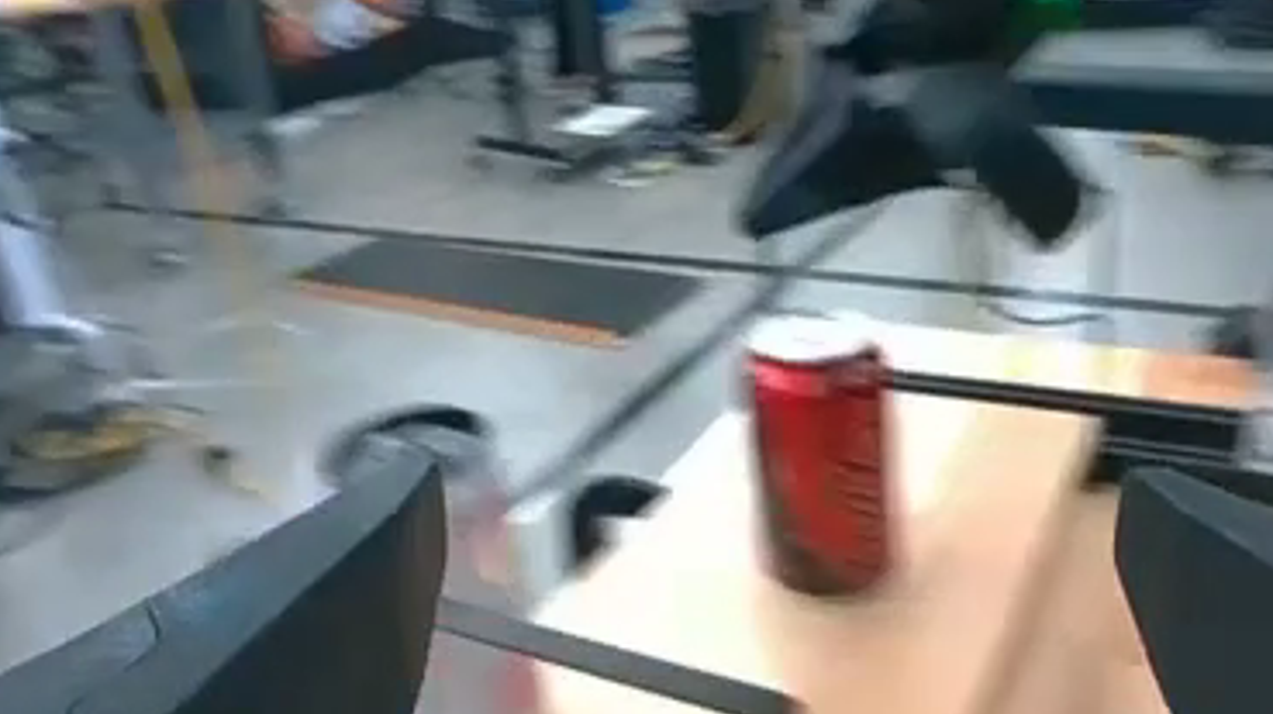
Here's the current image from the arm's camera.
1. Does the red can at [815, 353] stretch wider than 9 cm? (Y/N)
N
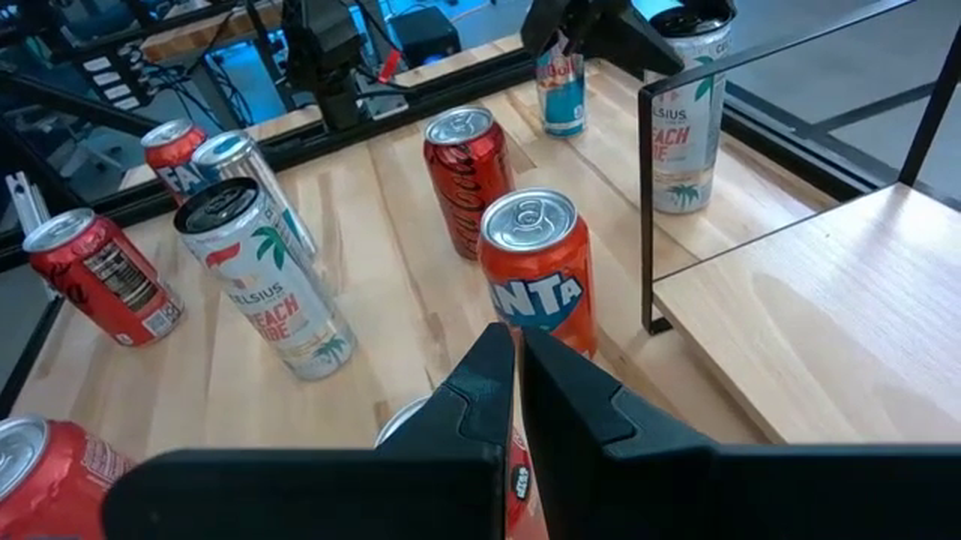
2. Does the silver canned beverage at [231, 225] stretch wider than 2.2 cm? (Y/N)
Y
